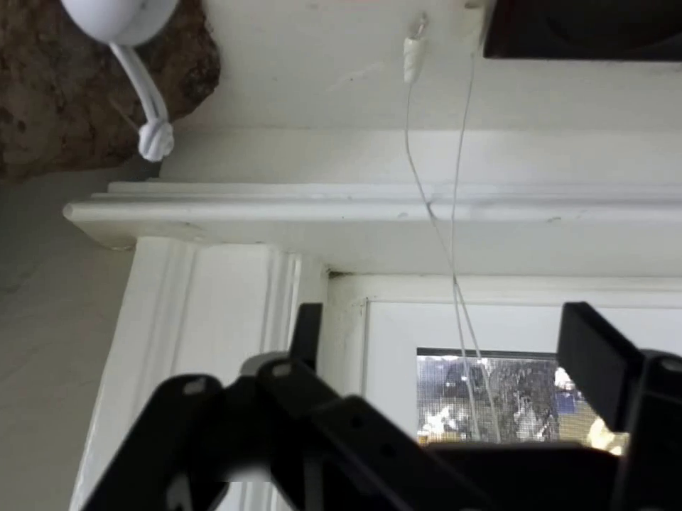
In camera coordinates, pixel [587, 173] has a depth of 0.316 m.
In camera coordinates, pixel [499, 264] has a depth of 0.324 m.
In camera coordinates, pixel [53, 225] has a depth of 0.336 m.
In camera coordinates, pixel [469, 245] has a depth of 0.303 m.
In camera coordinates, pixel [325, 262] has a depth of 0.331 m.
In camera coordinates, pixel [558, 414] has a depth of 0.282 m.
